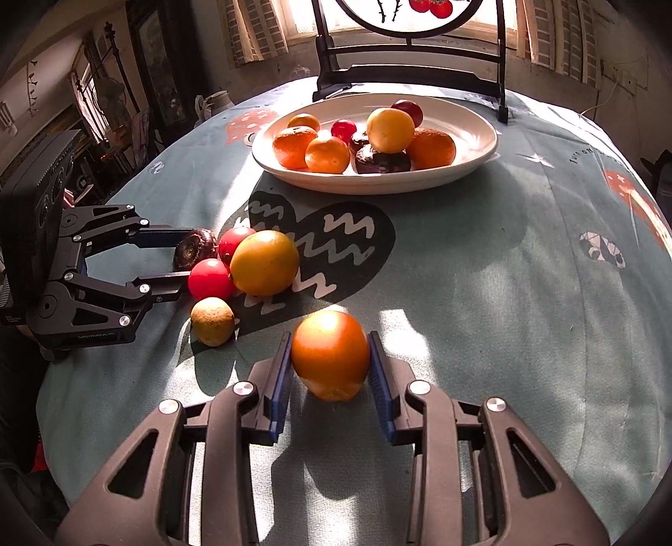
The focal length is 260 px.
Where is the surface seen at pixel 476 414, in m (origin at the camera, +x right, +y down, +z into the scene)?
(0.049, 0.048, 0.069)

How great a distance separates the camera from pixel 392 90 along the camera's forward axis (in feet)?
1.385

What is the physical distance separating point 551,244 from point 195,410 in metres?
0.227

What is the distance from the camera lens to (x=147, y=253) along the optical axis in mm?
217

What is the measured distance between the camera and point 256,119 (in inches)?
15.00

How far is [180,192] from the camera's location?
276 millimetres

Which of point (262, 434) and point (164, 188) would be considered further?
point (164, 188)

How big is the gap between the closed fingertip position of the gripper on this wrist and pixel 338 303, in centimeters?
2.7

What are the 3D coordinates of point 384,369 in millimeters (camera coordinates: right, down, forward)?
(19, 36, 91)

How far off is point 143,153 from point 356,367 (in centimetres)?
211.6

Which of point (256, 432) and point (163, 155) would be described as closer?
point (256, 432)

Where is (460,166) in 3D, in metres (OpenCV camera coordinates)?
(0.090, -0.075, 0.154)

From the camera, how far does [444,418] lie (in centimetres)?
6.3

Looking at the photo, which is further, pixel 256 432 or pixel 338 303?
pixel 338 303

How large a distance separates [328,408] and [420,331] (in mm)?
60

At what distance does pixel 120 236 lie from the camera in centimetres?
15.4

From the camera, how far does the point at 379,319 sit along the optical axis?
137mm

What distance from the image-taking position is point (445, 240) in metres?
0.160

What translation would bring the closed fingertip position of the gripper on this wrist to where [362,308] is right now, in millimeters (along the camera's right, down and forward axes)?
(15, -17, 14)

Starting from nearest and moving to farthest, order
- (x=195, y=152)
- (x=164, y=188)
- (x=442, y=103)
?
(x=442, y=103), (x=164, y=188), (x=195, y=152)

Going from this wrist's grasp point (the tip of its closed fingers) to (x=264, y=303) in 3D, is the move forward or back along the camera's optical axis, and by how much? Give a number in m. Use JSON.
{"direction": "forward", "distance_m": 0.028}

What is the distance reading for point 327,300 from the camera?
0.151 m

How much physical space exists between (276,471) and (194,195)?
0.284 meters

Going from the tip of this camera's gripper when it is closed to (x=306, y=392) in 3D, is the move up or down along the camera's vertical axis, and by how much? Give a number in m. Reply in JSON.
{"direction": "down", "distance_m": 0.022}

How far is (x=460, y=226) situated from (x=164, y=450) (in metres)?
0.198

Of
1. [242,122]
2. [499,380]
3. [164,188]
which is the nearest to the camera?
[499,380]

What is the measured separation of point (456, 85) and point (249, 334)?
1.651ft
